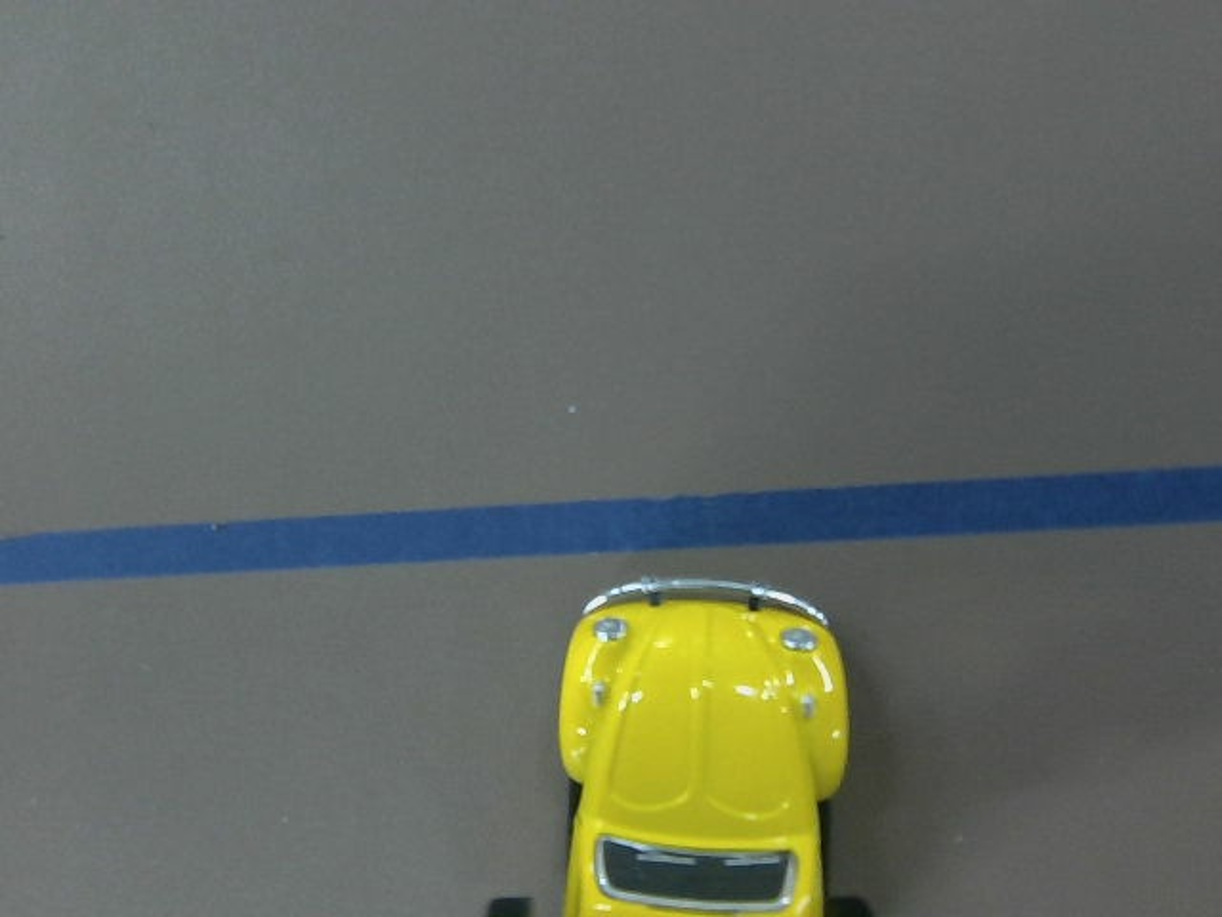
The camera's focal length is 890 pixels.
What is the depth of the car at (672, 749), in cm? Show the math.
Actual size ≈ 5.3 cm
Endpoints: (560, 753), (847, 744)
Apparent size = √((847 - 560)² + (753 - 744)²) = 287 px
Distance = focal length · actual size / apparent size = 890 · 5.3 / 287 = 16.4 cm
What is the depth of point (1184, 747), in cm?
17.0
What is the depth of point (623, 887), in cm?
15.4
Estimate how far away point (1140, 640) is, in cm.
17.3
